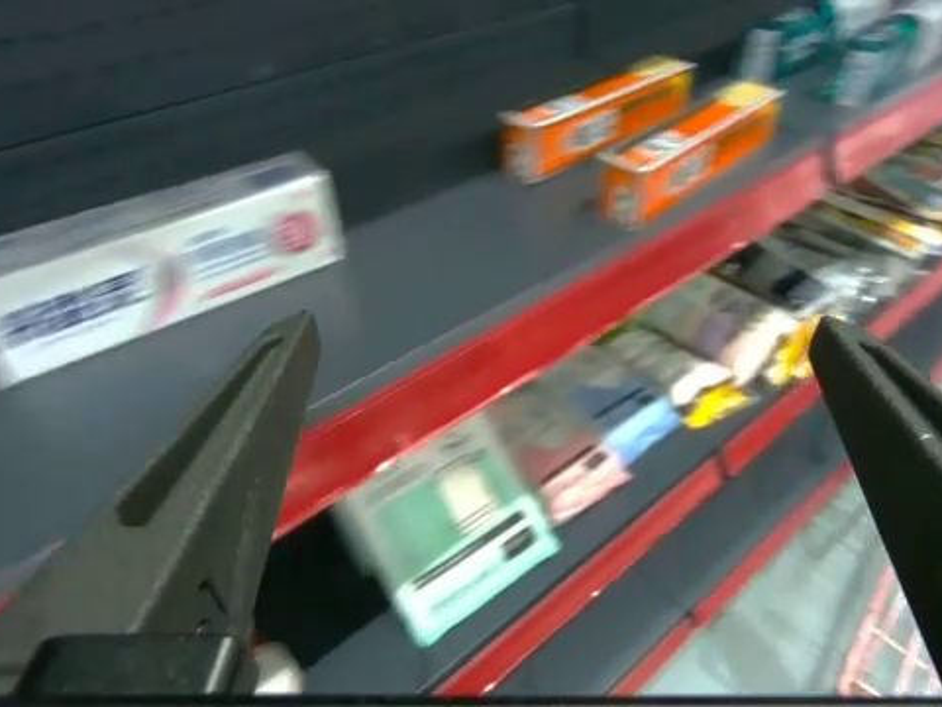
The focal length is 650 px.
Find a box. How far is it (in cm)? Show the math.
Position in the image: (71, 285)
Edge pixels: (115, 204), (152, 331)
Apparent size = sqrt((152 - 115)^2 + (331 - 204)^2) = 132 px
True size: about 7.3 cm
Depth = focal length * true size / apparent size = 650 * 7.3 / 132 = 35.9 cm
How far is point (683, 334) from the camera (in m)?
0.930
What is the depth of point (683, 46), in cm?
73.4
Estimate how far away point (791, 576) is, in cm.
124.2
